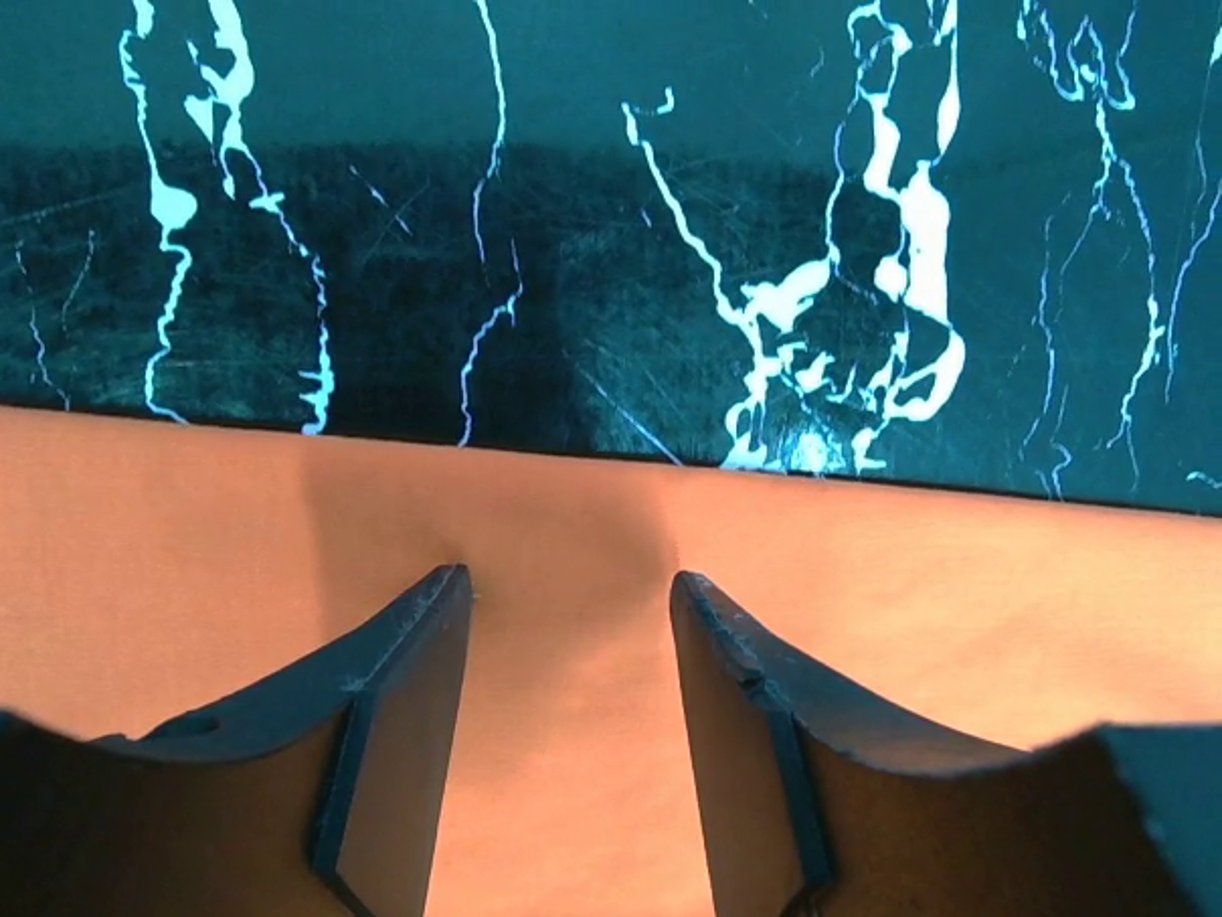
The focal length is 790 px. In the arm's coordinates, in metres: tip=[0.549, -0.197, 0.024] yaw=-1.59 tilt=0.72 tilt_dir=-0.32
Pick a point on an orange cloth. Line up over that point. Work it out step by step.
Orange cloth: pixel (126, 569)
Spot straight below the gripper: (557, 580)
Offset right in the image: about -0.078 m
Offset up in the image: about 0.007 m
Image right, in the arm's axes = (cos(yaw), sin(yaw)) = (cos(-1.59), sin(-1.59)) = (-0.019, -1.000)
Image up, in the arm's axes = (-sin(yaw), cos(yaw)) = (1.000, -0.019)
Move = offset right * image right + offset up * image up = -0.078 * (-0.019, -1.000) + 0.007 * (1.000, -0.019) = (0.008, 0.078) m
Goal = tip + move = (0.549, -0.197) + (0.008, 0.078) = (0.557, -0.119) m
Distance to move = sqrt(0.008^2 + 0.078^2) = 0.078 m
Already lined up (within 0.02 m)? 0.078 >= 0.02, so no
